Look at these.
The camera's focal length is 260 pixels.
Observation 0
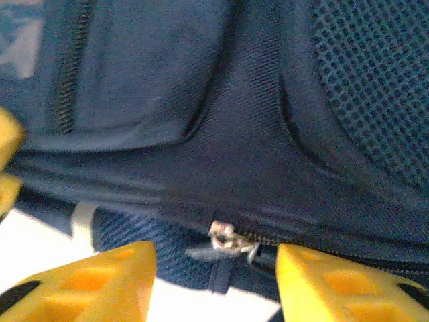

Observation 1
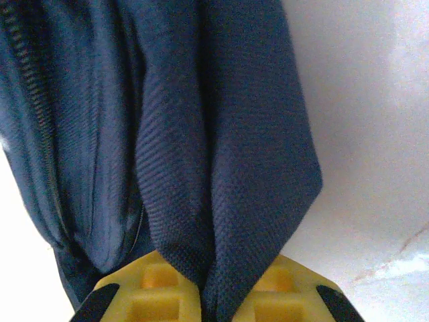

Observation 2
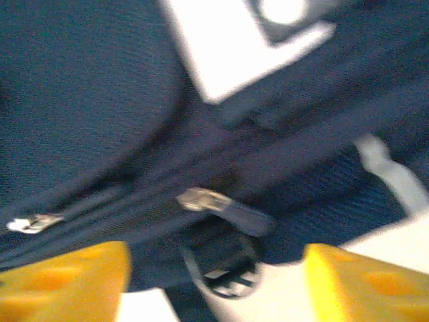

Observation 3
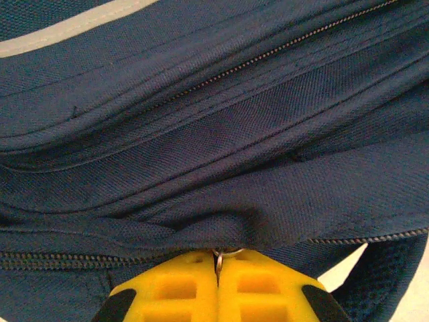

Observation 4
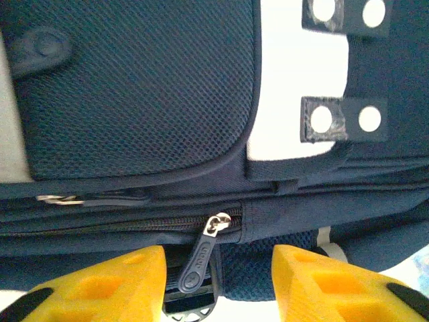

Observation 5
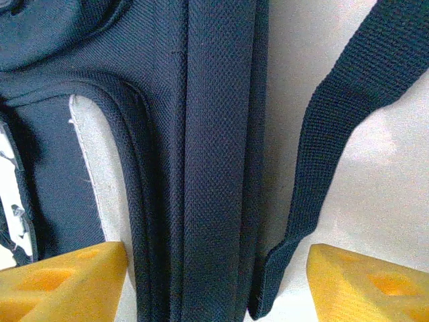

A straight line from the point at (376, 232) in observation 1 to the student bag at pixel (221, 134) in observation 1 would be 0.063 m long.
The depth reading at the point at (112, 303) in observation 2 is 0.084 m.
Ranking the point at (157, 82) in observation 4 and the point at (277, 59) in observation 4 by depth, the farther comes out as the point at (277, 59) in observation 4.
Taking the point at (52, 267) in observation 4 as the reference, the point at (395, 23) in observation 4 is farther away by 0.053 m.
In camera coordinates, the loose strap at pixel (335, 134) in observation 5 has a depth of 0.095 m.
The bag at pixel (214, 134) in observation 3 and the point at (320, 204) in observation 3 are 0.042 m apart.
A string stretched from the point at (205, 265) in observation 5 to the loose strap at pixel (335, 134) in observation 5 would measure 0.065 m.
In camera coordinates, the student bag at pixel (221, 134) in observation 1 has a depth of 0.067 m.
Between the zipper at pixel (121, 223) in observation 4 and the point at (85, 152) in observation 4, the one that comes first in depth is the point at (85, 152) in observation 4.
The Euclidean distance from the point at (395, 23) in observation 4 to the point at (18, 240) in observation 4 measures 0.234 m.
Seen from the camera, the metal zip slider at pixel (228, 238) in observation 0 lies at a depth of 0.087 m.
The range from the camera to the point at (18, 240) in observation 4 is 0.104 m.
